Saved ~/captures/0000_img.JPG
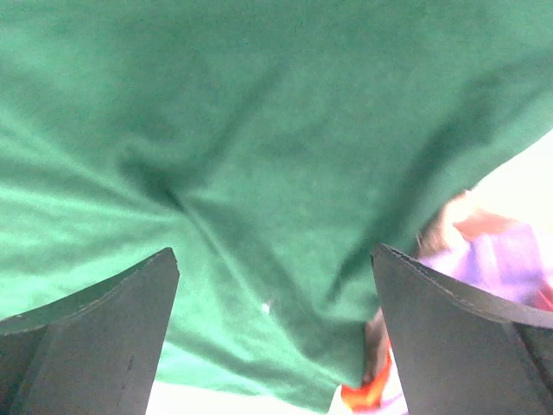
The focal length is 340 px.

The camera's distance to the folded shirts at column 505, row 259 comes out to 5.6 in.
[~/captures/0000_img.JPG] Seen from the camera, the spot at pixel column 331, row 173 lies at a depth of 6.1 in.
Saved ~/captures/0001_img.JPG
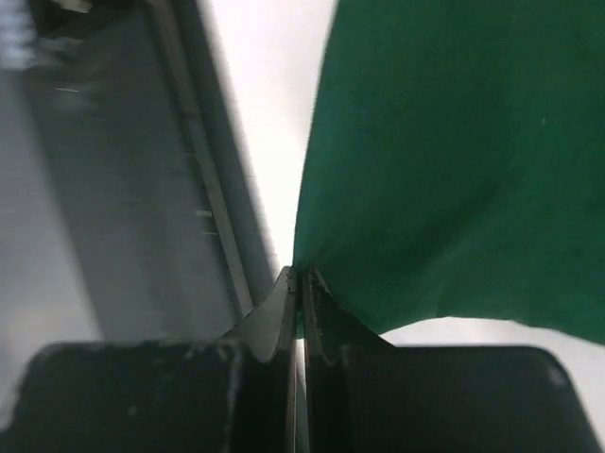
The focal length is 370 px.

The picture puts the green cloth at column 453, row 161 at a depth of 8.0 in.
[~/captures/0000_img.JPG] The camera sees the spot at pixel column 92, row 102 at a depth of 5.3 in.
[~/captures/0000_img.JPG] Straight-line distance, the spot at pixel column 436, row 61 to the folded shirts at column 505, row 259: 3.4 in.
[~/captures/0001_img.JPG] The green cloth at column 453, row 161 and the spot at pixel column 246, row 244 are 5.5 in apart.
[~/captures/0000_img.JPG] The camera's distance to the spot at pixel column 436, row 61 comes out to 5.0 in.
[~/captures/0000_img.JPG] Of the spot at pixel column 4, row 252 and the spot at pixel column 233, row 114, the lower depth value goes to the spot at pixel column 233, row 114.
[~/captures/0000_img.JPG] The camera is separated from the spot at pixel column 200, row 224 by 6.8 in.
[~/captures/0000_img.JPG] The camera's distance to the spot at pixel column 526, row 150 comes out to 5.8 in.
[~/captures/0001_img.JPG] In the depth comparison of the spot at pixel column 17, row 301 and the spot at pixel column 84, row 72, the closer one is the spot at pixel column 84, row 72.
